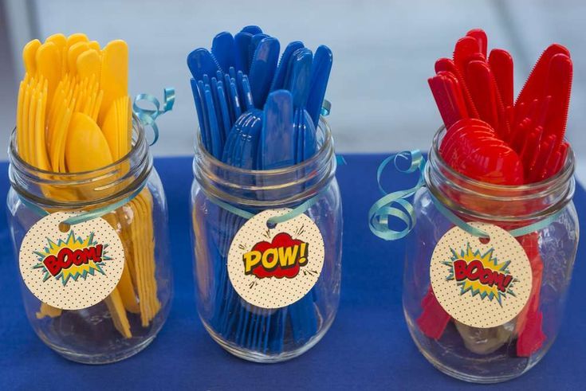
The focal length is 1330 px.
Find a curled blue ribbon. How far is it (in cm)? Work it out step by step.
Location: (408, 210)
Edge pixels: (375, 202), (548, 224)
Size in pixels = sqrt((548 - 375)^2 + (224 - 202)^2) = 174 px
Real size ≈ 8.8 cm
Distance = focal length * real size / size in pixels = 1330 * 8.8 / 174 = 67.3 cm
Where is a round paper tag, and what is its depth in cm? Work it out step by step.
Location: (481, 276)
Edge pixels: (441, 238), (518, 312)
Size in pixels = sqrt((518 - 441)^2 + (312 - 238)^2) = 107 px
Real size ≈ 5.2 cm
Distance = focal length * real size / size in pixels = 1330 * 5.2 / 107 = 64.6 cm
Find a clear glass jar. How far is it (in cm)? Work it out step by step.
Location: (536, 245)
Edge pixels: (474, 381), (503, 185)
Size in pixels = sqrt((503 - 474)^2 + (381 - 185)^2) = 198 px
Real size ≈ 10.0 cm
Distance = focal length * real size / size in pixels = 1330 * 10.0 / 198 = 67.2 cm
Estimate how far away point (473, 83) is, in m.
0.621
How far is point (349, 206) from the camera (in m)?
0.788
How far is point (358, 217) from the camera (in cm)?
78.1
